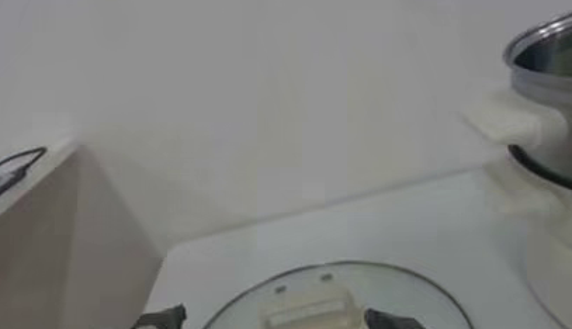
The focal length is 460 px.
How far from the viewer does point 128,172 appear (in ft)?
2.25

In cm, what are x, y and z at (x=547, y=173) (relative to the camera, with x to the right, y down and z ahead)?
(18.3, 0.7, 33.4)

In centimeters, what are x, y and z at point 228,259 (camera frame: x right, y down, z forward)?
(-8.1, 13.2, 63.1)

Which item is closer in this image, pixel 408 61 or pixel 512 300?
pixel 512 300

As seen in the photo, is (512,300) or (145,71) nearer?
(512,300)

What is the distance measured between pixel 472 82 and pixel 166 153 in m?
0.43

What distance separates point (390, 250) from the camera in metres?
0.55

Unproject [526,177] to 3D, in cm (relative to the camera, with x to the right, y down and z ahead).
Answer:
(17.9, 1.1, 35.4)

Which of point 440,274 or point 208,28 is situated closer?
point 440,274

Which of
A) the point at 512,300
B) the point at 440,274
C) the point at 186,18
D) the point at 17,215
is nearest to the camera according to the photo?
the point at 512,300

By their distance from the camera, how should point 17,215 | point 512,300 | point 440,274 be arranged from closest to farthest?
point 512,300, point 440,274, point 17,215

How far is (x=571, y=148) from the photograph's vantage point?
305 mm

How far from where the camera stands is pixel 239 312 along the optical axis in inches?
20.07

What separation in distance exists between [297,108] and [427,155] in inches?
7.81

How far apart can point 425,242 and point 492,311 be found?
13.2 cm

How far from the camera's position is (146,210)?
708 millimetres

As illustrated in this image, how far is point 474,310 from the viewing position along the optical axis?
16.98 inches

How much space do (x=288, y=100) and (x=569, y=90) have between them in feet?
1.30

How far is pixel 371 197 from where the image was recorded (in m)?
0.68

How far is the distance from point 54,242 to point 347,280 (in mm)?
497

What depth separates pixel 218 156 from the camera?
676 millimetres

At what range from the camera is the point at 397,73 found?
633 mm

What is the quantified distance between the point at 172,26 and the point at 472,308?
48.6cm
